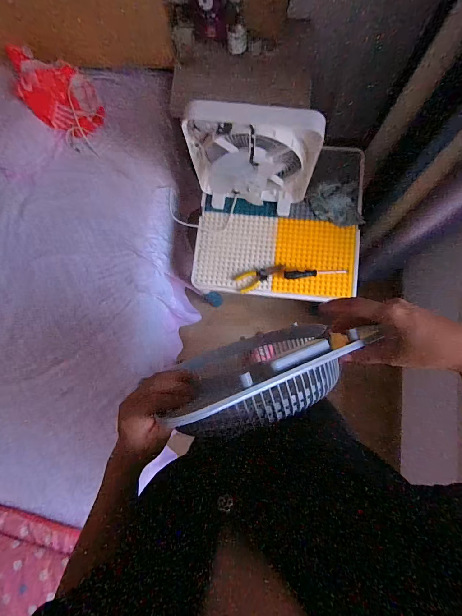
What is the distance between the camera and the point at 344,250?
95.5cm

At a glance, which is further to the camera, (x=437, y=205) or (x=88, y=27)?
(x=88, y=27)

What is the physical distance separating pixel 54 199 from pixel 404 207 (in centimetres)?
117.1

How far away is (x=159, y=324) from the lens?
1.072 meters

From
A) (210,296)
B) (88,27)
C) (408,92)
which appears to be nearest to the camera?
(408,92)

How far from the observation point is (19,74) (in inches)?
39.70

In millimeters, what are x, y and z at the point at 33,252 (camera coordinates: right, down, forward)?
(-696, -195, 1083)

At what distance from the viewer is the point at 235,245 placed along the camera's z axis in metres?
0.991

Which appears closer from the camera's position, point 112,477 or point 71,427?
point 112,477

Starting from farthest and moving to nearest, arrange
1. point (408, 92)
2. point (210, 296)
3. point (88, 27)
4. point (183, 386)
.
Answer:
point (210, 296), point (88, 27), point (408, 92), point (183, 386)

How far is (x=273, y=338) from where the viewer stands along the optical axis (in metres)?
0.598

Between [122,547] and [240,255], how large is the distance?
0.785 metres

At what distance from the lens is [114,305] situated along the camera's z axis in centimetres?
101.8

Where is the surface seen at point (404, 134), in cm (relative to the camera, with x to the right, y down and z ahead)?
(47.7, -47.9, 84.7)

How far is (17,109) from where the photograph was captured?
1.057 meters

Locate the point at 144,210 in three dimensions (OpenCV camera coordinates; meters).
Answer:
(-0.296, -0.333, 1.052)

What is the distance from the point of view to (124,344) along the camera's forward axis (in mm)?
1006

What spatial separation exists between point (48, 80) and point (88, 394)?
105.5 cm

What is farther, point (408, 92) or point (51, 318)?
point (51, 318)

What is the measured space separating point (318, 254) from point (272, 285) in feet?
0.570

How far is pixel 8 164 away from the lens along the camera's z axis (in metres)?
1.114

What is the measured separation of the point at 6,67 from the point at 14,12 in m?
0.152

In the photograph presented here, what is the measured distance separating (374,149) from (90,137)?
0.962 metres
